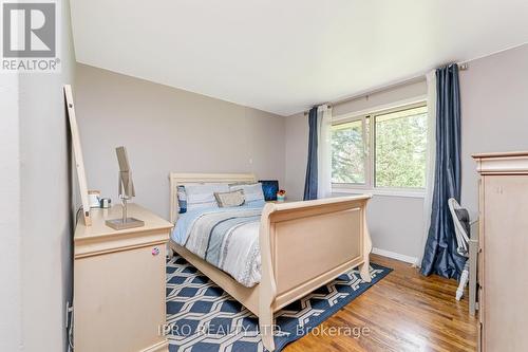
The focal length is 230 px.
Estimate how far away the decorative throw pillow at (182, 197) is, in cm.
302.9
